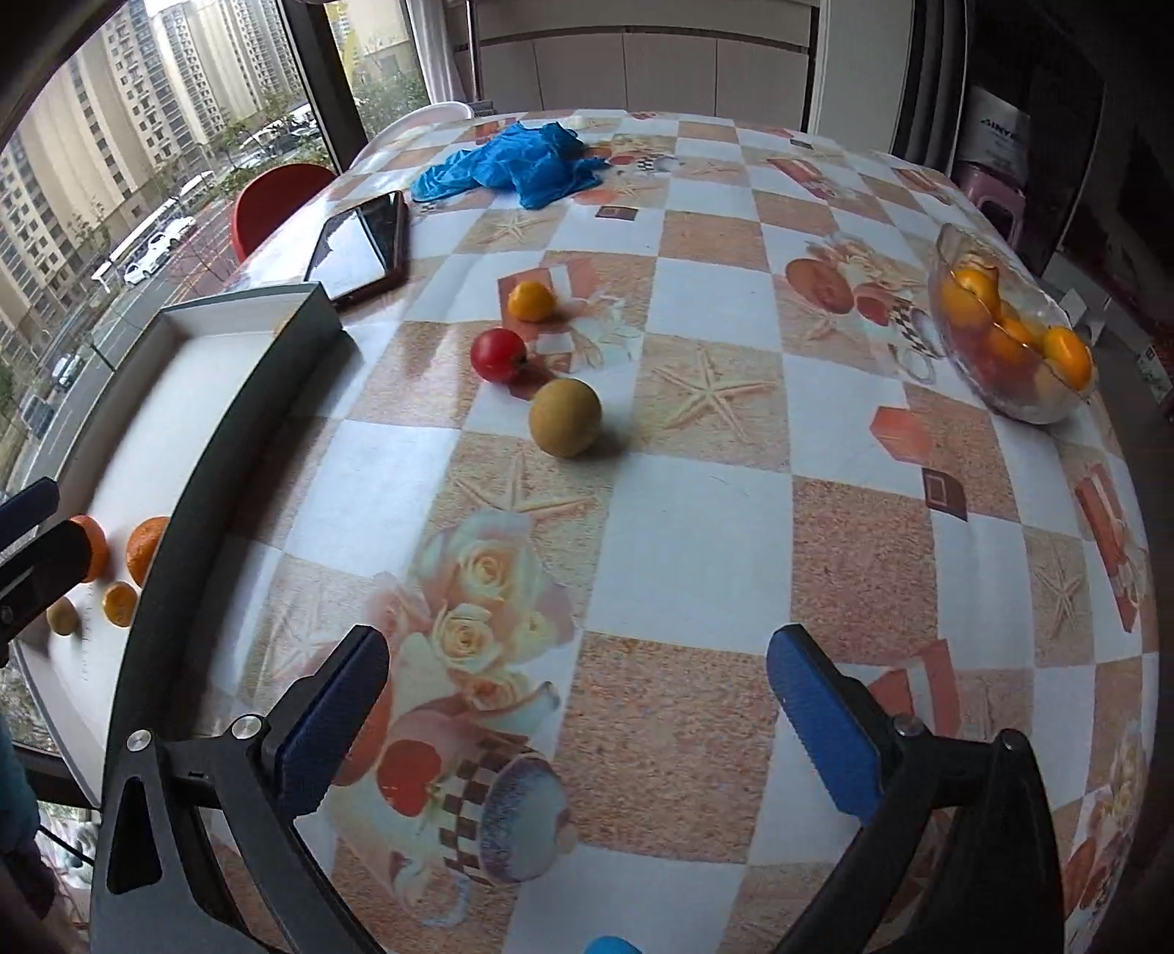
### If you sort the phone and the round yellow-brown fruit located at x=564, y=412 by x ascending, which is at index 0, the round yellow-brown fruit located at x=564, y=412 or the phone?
the phone

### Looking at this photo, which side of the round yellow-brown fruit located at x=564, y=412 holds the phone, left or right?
left

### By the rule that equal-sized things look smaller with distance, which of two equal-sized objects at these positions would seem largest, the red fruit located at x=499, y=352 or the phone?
the red fruit

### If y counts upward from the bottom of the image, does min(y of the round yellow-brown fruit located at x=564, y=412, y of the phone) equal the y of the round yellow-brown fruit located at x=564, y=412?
yes

